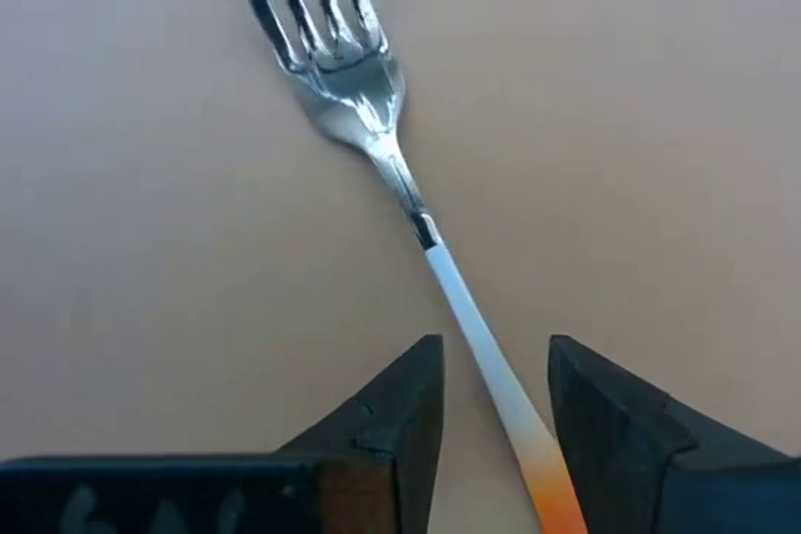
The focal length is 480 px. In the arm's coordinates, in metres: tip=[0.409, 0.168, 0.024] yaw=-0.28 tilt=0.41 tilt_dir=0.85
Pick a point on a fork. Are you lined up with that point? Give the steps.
Fork: at (364, 114)
Where the gripper would land: (467, 337)
Error right in the picture ~ -0.031 m
Error up in the picture ~ 0.063 m
Picture right, in the arm's axes = (cos(yaw), sin(yaw)) = (cos(-0.28), sin(-0.28)) = (0.961, -0.276)
Picture up, in the arm's axes = (-sin(yaw), cos(yaw)) = (0.276, 0.961)
Move = error right * picture right + error up * picture up = -0.031 * (0.961, -0.276) + 0.063 * (0.276, 0.961) = (-0.012, 0.069) m
Goal = tip + move = (0.409, 0.168) + (-0.012, 0.069) = (0.397, 0.237) m
Distance to move = sqrt((-0.012)**2 + 0.069**2) = 0.070 m
Lined up (within 0.02 m)? 0.070 >= 0.02, so no
